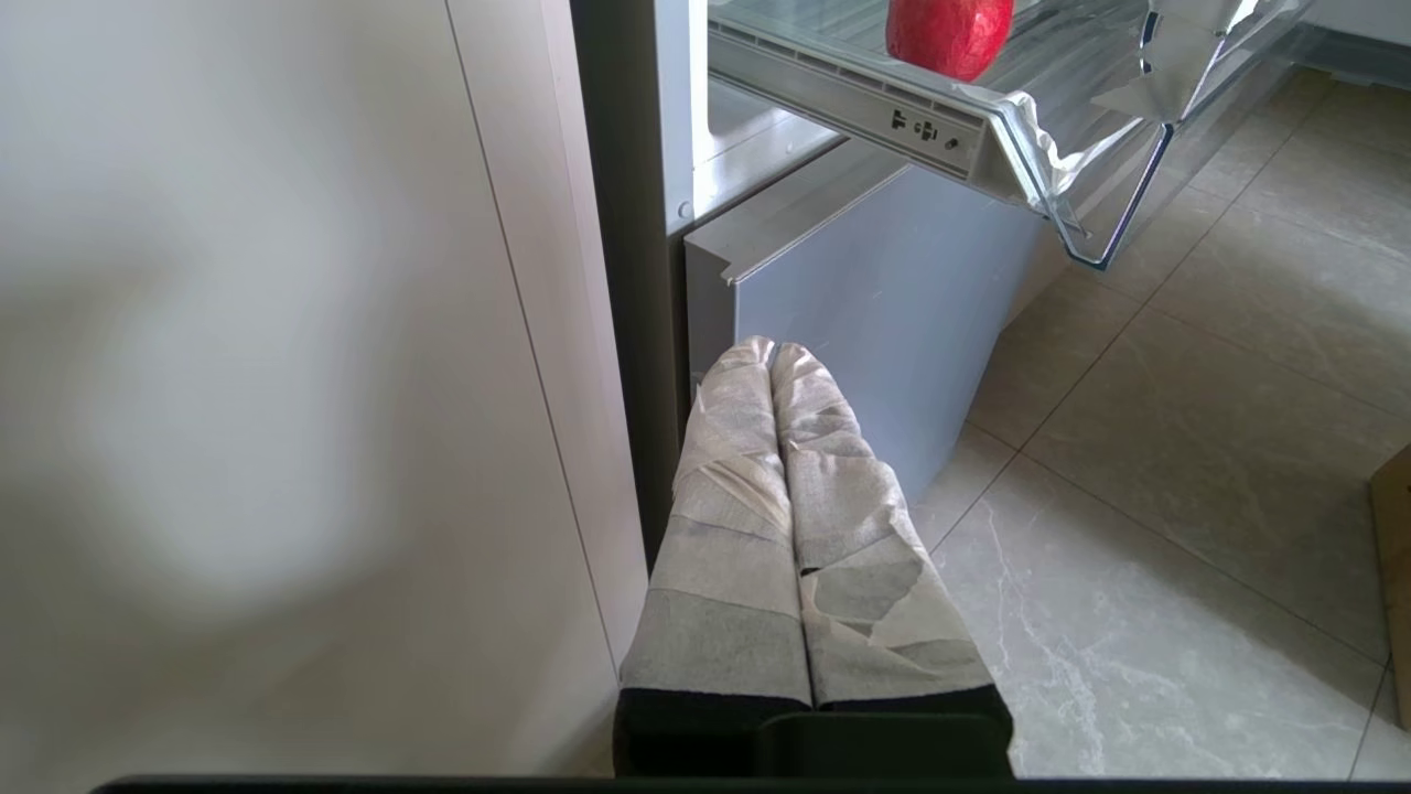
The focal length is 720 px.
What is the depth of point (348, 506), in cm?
41.6
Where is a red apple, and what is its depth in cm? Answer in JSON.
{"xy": [948, 34], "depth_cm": 44.2}
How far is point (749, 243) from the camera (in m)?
0.470
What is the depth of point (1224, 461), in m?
1.346
